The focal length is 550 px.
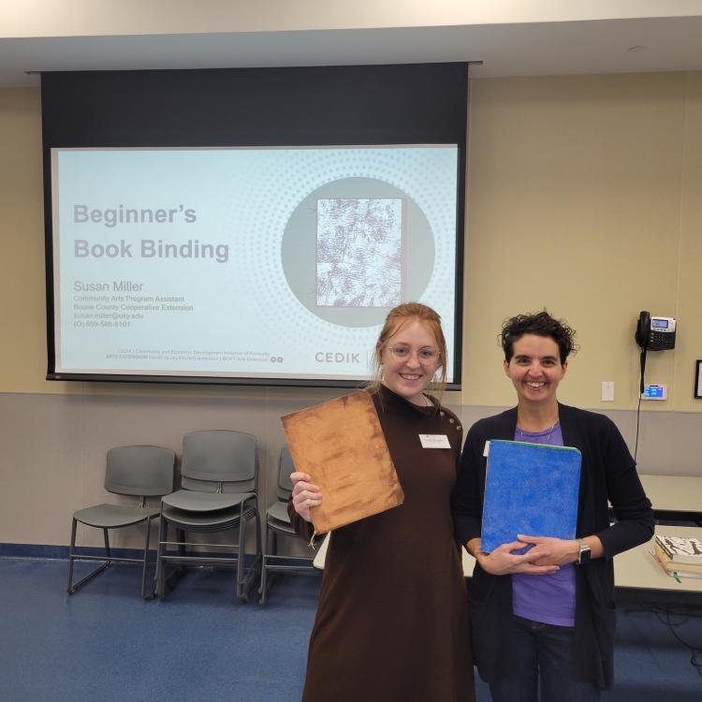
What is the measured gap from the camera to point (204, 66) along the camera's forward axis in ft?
11.2

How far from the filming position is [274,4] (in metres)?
2.91

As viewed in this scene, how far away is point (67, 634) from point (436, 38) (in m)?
3.80

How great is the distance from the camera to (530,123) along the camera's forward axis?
348cm

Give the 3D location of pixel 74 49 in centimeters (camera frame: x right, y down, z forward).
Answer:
(-162, -177, 319)

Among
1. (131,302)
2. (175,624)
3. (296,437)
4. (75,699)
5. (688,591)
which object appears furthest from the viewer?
(131,302)

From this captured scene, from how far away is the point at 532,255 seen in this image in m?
3.53

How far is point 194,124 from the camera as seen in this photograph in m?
3.47

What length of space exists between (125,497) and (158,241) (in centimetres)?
179

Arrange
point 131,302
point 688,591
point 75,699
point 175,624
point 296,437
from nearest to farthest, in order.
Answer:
point 296,437 → point 688,591 → point 75,699 → point 175,624 → point 131,302

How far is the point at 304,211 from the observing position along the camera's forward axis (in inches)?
137

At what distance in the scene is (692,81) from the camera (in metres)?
3.35

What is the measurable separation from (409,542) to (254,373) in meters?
2.43

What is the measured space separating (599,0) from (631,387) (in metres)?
2.21

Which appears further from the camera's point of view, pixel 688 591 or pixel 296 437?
pixel 688 591

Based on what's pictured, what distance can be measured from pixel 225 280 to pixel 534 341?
8.52 ft

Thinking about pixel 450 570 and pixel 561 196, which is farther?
pixel 561 196

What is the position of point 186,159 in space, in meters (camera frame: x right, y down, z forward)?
(-1.05, -1.23, 3.50)

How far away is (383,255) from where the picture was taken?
345 centimetres

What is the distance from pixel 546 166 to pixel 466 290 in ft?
3.04

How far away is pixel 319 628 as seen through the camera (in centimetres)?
132

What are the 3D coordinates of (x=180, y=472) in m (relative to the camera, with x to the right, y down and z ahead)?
(-1.19, 0.84, 3.79)

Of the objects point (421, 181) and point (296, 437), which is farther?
point (421, 181)
